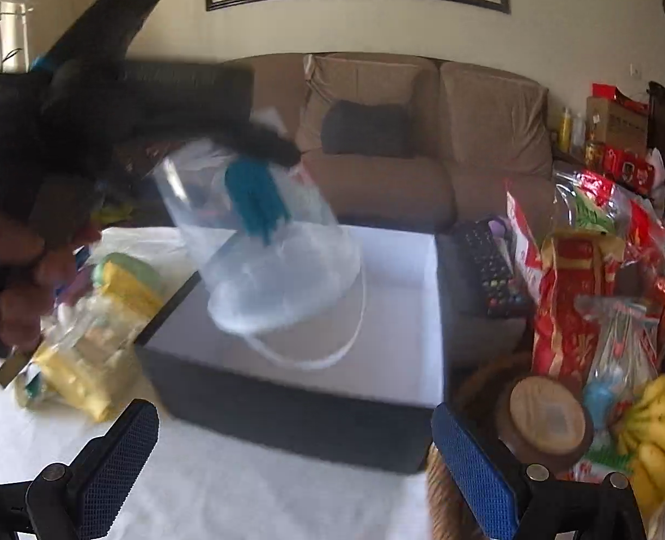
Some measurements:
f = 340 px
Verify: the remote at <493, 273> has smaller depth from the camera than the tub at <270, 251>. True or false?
false
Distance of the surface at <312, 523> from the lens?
9.3 inches
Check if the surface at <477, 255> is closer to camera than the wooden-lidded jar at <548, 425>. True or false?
false
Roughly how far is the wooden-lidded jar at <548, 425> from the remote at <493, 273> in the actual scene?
7.7 inches
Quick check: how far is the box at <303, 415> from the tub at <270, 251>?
5.9 inches
